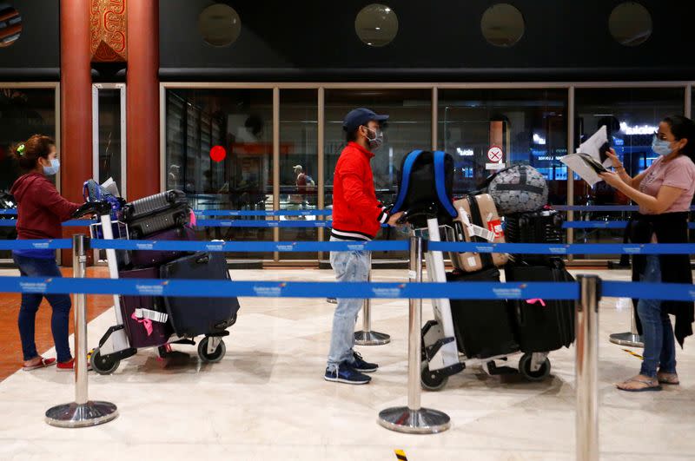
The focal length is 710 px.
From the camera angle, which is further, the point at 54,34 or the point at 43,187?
the point at 54,34

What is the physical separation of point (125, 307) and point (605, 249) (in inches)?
120

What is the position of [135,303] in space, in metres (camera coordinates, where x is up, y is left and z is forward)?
(-0.48, 1.38, 4.62)

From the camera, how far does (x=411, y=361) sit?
140 inches

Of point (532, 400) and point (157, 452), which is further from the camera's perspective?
point (532, 400)

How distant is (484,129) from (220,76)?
13.8 ft

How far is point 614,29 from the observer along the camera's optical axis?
10750mm

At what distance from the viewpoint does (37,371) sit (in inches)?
189

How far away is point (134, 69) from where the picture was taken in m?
10.4

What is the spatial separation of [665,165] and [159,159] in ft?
26.4

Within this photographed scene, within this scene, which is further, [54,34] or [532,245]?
[54,34]

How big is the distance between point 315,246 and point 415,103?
6937 millimetres

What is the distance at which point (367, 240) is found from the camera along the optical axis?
4.54 metres

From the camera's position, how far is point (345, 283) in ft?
10.0

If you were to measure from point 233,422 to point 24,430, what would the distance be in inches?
41.3

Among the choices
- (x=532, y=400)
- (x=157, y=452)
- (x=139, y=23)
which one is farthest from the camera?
(x=139, y=23)

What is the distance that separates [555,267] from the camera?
4504 mm

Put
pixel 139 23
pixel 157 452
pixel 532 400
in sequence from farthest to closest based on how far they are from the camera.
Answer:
pixel 139 23, pixel 532 400, pixel 157 452

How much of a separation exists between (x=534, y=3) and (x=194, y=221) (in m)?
7.64

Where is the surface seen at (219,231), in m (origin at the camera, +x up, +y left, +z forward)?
(-0.01, 2.05, 11.37)

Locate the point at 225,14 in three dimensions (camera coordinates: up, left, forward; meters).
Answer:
(3.31, 1.87, 10.86)

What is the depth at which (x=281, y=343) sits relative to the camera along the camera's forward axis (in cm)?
568

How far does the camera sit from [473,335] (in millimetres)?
4355
